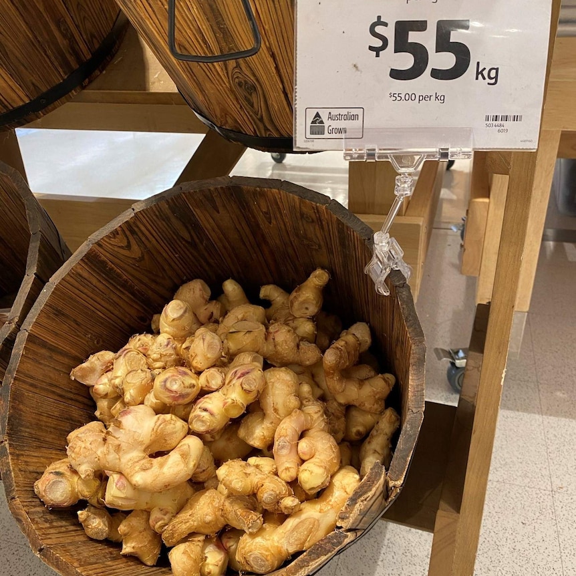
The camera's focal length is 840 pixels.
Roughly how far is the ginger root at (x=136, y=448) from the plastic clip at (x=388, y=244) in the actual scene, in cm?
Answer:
29.5 centimetres
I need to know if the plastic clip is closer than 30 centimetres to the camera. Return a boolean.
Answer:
False
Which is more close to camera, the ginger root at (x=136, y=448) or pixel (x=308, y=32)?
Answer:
Pixel (x=308, y=32)
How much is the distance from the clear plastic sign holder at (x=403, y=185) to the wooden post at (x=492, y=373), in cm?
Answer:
20.9 centimetres
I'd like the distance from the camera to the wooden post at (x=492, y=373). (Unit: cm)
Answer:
80.0 centimetres
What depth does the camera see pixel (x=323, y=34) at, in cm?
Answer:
65.1 centimetres
